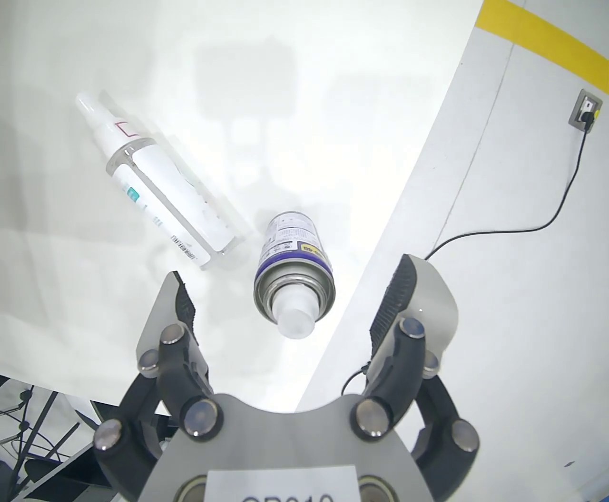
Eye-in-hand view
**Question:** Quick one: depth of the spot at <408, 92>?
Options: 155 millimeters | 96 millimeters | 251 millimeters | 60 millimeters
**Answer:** 155 millimeters

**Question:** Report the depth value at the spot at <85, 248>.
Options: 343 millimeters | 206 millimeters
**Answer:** 206 millimeters

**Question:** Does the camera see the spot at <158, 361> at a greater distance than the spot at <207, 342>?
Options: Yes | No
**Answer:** No

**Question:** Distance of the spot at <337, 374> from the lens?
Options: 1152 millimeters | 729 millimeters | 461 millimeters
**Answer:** 1152 millimeters

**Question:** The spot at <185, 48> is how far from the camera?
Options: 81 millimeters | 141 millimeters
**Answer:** 141 millimeters

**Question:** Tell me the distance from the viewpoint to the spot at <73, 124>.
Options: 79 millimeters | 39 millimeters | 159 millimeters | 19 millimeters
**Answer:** 159 millimeters

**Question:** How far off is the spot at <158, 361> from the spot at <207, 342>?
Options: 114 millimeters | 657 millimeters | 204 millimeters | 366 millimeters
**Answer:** 204 millimeters

